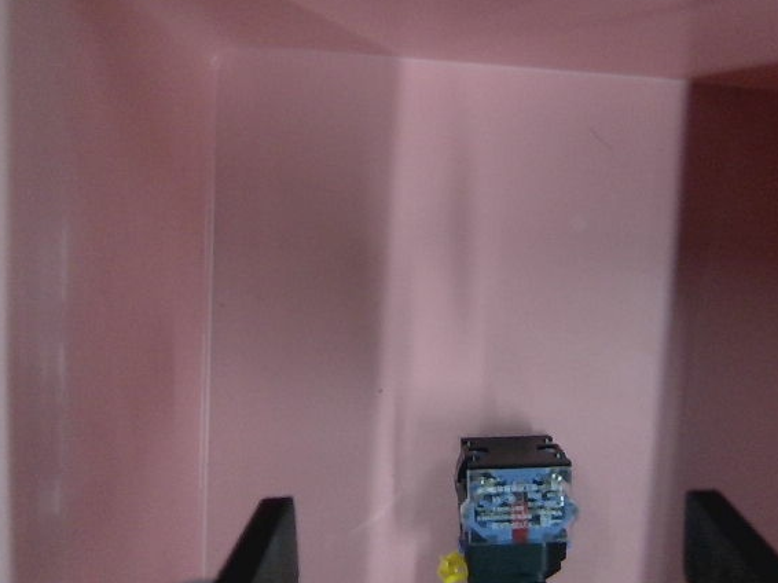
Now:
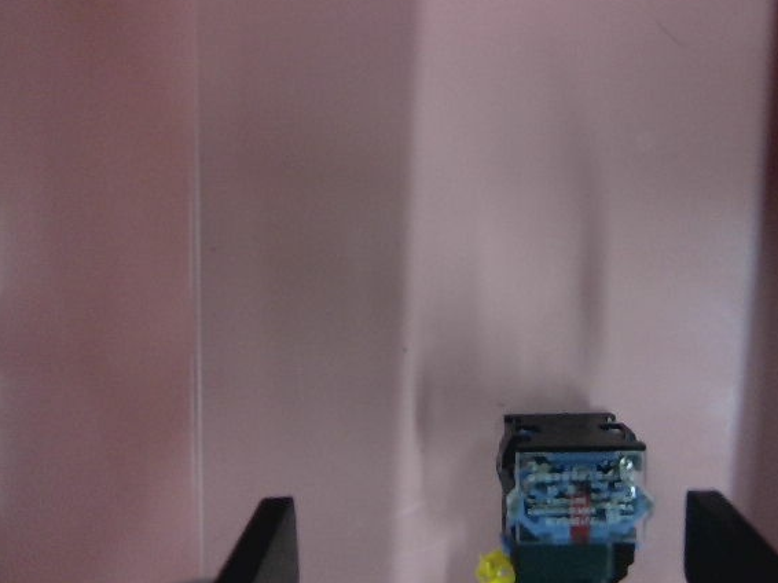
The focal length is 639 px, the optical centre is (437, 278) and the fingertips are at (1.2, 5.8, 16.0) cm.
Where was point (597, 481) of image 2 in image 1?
[532, 492]
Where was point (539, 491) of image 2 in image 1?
[486, 501]
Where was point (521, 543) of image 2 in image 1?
[472, 544]
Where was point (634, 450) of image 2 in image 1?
[563, 466]
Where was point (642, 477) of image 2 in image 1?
[569, 488]
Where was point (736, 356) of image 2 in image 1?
[651, 389]
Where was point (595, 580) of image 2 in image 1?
[534, 574]
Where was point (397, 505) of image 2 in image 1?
[373, 514]
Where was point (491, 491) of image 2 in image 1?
[450, 502]
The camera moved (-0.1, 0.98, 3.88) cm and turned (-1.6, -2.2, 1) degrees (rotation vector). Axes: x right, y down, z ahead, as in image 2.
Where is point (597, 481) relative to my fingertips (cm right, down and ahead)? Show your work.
Same point in image 1: (532, 492)
Lens distortion: small
With the camera's turn undone = (532, 492) rotated by (1.6, 2.2, -1) degrees = (560, 472)
Shift in x = 560 - 597 = -37 px
Pixels from centre = 560 - 437 = 123 px
Depth = (focal length * move right - pixels from centre * move ahead) / shift = (639 * (-0.1) - 123 * 3.88) / (-37) = (-63.9 - 477.24) / (-37) = -541.14 / (-37) = 14.6 cm
Right of the camera = (x - centre x) * depth / focal length = (597 - 437) * 14.6 / 639 = 3.7 cm
Down from the camera = (y - centre y) * depth / focal length = (481 - 278) * 14.6 / 639 = 4.6 cm
From the fingertips = (right, down, depth) - fingertips = (3.7, 4.6, 14.6) - (1.2, 5.8, 16.0) = (2.5, -1.2, -1.4) cm
Between the fingers? maybe
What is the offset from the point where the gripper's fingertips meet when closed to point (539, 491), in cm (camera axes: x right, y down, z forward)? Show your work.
Same point in image 1: (486, 501)
Lens distortion: small
With the camera's turn undone = (486, 501) rotated by (1.6, 2.2, -1) degrees = (514, 481)
Shift in x = 514 - 539 = -25 px
Pixels from centre = 514 - 437 = 77 px
Depth = (focal length * move right - pixels from centre * move ahead) / shift = (639 * (-0.1) - 77 * 3.88) / (-25) = (-63.9 - 298.76) / (-25) = -362.66 / (-25) = 14.5 cm
Right of the camera = (x - centre x) * depth / focal length = (539 - 437) * 14.5 / 639 = 2.3 cm
Down from the camera = (y - centre y) * depth / focal length = (491 - 278) * 14.5 / 639 = 4.8 cm
From the fingertips = (right, down, depth) - fingertips = (2.3, 4.8, 14.5) - (1.2, 5.8, 16.0) = (1.1, -1.0, -1.5) cm
Between the fingers? maybe
